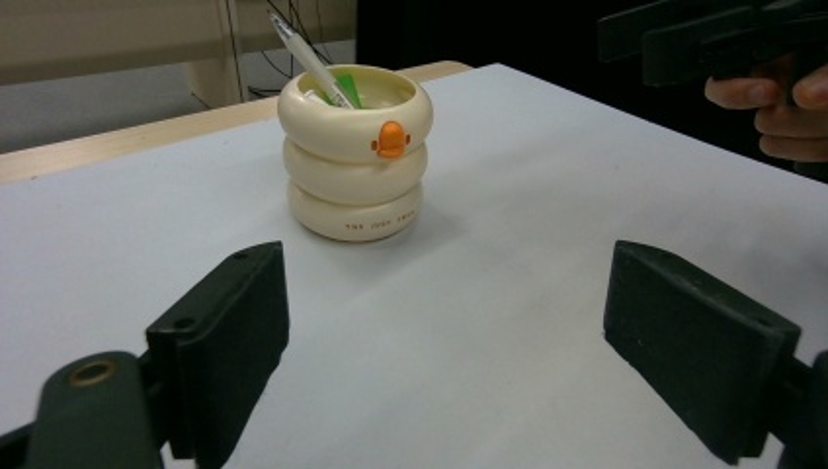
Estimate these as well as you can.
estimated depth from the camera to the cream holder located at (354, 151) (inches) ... 9.9
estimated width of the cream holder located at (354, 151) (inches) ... 3.7
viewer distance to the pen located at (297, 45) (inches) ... 10.4
